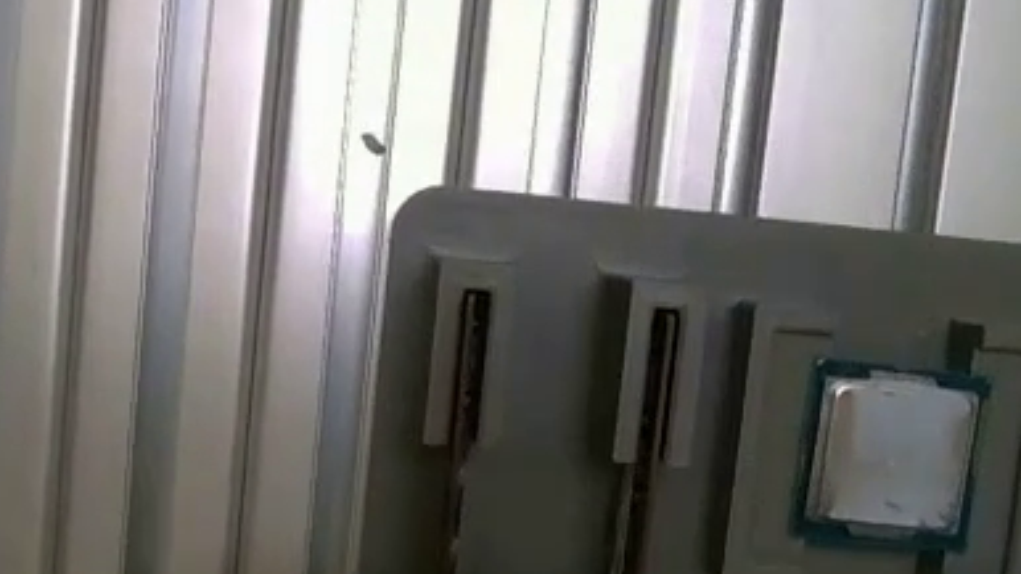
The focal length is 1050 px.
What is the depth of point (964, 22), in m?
0.220
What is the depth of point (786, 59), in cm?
22.0
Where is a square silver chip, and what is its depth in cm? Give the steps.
Pixel: (895, 435)
Endpoints: (881, 535), (904, 373)
Size in the image = sqrt((904 - 881)**2 + (535 - 373)**2) = 164 px
True size ~ 3.3 cm
Depth = focal length * true size / size in the image = 1050 * 3.3 / 164 = 21.1 cm
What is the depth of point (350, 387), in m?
0.227
